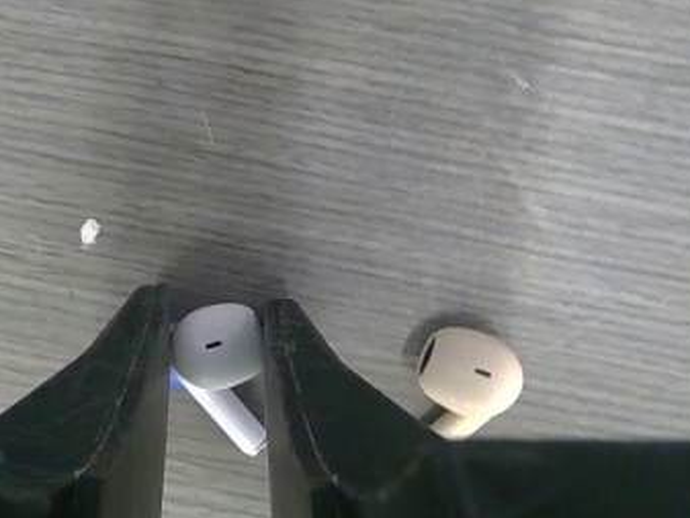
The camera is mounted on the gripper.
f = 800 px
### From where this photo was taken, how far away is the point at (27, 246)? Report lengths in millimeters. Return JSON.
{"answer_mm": 144}

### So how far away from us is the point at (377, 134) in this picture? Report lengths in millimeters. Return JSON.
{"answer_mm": 143}

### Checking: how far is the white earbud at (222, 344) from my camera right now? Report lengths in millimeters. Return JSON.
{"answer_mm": 143}

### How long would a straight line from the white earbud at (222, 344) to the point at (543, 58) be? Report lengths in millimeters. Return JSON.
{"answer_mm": 75}

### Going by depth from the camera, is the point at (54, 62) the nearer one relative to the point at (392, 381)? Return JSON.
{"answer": true}

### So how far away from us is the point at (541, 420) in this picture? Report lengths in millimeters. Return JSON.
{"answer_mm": 161}

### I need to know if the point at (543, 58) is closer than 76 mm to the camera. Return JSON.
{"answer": false}

